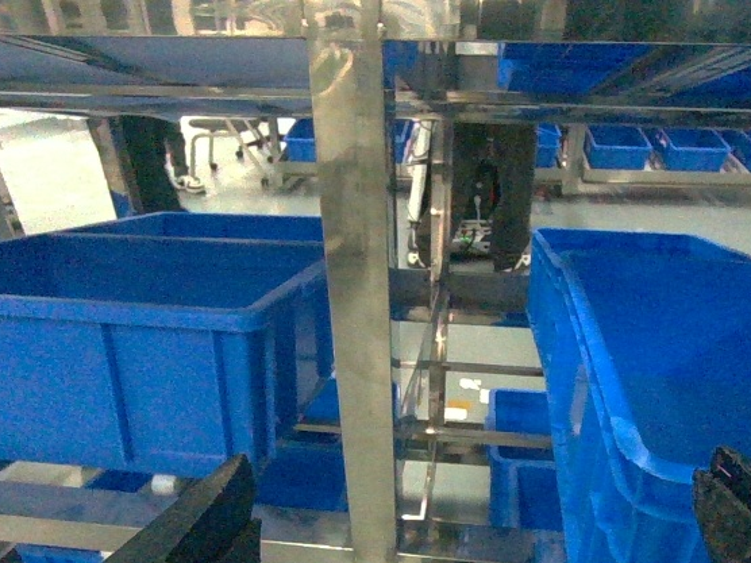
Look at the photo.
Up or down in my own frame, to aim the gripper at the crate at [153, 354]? down
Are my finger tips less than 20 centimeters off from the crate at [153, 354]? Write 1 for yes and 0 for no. 0
